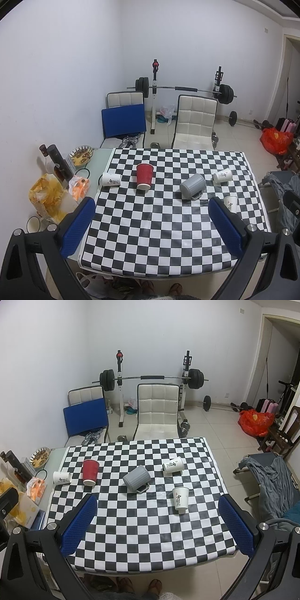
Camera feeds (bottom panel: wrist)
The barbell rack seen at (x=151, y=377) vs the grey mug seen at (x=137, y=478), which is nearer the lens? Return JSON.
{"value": "grey mug"}

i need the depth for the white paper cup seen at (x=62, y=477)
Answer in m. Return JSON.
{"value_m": 0.61}

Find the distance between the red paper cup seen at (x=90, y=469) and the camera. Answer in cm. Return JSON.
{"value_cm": 64}

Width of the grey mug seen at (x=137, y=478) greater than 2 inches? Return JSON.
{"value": true}

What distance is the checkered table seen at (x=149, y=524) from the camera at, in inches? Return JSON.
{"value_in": 22}

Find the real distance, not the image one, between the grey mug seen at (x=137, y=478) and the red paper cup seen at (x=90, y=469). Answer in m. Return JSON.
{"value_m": 0.24}

